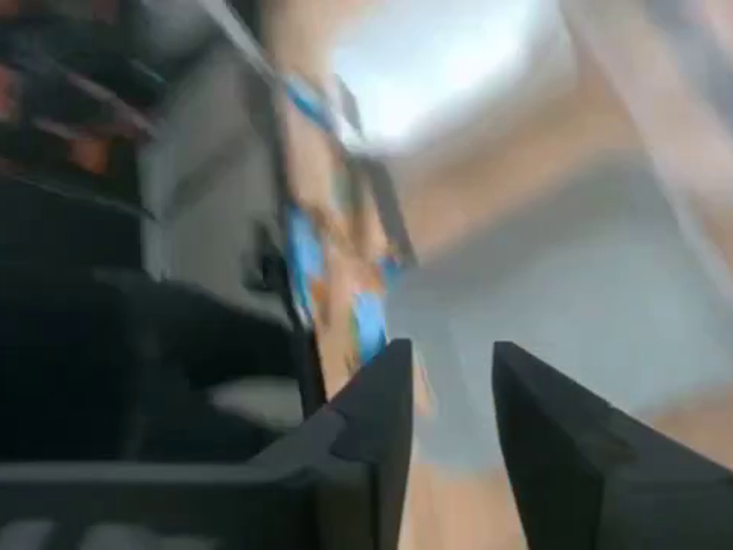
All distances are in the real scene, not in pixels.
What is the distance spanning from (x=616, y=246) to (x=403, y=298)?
18.3cm

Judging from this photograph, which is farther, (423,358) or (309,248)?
(309,248)

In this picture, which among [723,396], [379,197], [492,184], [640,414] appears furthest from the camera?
[379,197]

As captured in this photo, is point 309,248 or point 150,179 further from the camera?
point 150,179

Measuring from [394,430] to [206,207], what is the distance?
236.1 cm

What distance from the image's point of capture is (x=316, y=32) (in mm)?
607

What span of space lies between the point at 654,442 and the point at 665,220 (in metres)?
0.304

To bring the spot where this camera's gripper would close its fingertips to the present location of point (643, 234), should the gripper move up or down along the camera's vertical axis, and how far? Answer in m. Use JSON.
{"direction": "up", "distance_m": 0.046}

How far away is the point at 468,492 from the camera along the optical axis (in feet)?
1.208

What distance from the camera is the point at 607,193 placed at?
1.113 ft

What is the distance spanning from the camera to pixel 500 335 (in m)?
0.373

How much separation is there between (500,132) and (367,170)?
0.146 m

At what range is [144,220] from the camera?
2540 mm

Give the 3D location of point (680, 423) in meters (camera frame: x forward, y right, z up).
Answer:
(0.283, 0.189, -0.090)

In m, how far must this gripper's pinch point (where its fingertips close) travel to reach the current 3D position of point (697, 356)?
0.254

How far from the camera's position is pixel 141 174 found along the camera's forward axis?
2.634m

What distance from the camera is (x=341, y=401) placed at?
0.235ft

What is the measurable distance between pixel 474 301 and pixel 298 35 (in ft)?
1.430

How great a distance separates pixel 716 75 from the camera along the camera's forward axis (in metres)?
0.305

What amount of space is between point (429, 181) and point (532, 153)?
97 millimetres

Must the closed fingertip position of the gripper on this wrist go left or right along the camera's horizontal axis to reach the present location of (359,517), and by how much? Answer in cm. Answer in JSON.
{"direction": "left", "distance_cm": 2.0}

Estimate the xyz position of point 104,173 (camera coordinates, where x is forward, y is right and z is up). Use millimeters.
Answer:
(2468, -1238, 483)

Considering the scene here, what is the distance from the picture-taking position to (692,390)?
0.283 meters

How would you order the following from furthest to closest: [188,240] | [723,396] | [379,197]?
[188,240], [379,197], [723,396]

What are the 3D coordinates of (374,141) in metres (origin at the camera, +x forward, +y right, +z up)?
(0.413, 0.008, 0.110)

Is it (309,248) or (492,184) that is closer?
(492,184)

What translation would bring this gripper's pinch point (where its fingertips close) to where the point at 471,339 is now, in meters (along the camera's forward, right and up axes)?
(0.281, 0.063, -0.033)
